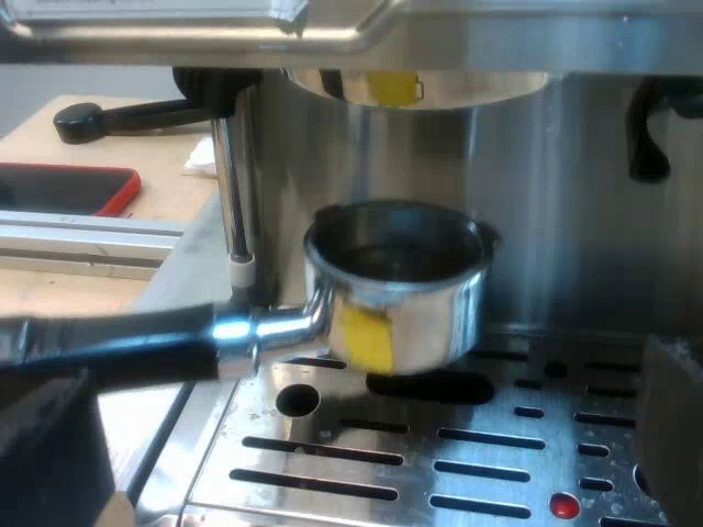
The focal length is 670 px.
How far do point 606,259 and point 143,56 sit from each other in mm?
213

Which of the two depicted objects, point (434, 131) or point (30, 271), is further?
point (30, 271)

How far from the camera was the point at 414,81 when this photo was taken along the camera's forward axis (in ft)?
0.54

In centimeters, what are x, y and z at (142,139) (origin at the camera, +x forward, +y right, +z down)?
(60.7, -19.7, -12.2)

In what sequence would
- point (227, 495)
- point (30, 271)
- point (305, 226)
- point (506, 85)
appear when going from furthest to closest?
point (30, 271) → point (305, 226) → point (227, 495) → point (506, 85)

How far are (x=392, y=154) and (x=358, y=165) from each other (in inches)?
0.64

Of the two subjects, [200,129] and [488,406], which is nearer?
[488,406]

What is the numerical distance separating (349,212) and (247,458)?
0.11 meters

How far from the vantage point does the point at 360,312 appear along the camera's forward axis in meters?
0.22

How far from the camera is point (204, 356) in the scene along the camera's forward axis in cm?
22.2

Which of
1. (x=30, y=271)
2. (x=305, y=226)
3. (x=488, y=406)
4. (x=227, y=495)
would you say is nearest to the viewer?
(x=227, y=495)

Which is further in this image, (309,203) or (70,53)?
(309,203)

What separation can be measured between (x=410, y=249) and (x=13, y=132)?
1.659 ft

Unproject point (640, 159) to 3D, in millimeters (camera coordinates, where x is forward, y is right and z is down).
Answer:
(195, 81, -33)

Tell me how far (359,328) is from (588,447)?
0.11 meters

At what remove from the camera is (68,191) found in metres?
0.52

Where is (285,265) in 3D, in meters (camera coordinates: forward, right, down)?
(0.328, -0.037, -0.005)

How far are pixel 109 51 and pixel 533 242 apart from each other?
19.7cm

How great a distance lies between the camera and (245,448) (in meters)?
0.27

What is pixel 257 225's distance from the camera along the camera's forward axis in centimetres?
30.9

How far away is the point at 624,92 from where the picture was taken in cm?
25.2

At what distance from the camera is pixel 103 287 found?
451mm

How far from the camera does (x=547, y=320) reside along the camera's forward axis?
31.5 centimetres
